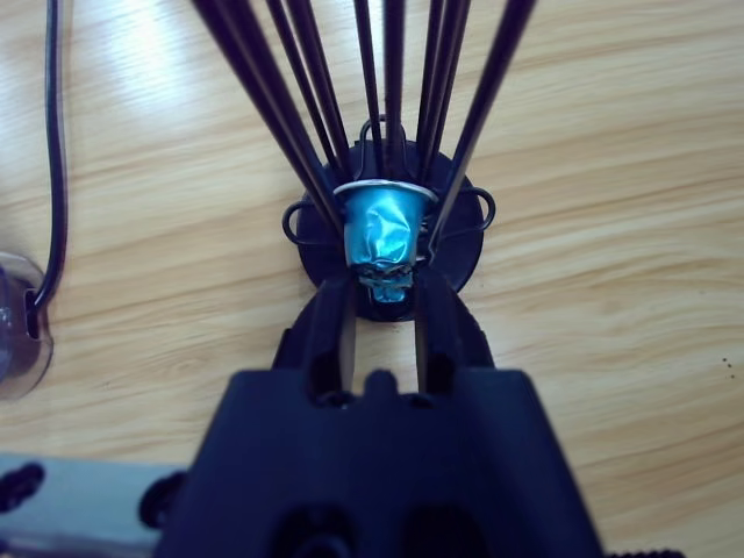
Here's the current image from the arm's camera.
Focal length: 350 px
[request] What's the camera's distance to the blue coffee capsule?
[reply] 4.3 inches.
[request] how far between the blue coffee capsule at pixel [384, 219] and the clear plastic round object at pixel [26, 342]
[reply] 9.0 inches.
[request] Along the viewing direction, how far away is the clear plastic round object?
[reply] 7.6 inches.
